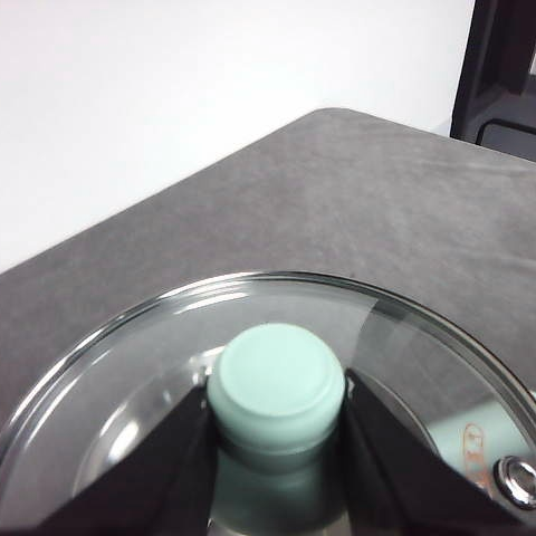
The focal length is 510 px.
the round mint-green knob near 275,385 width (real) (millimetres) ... 28
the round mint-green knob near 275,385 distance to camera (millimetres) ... 104
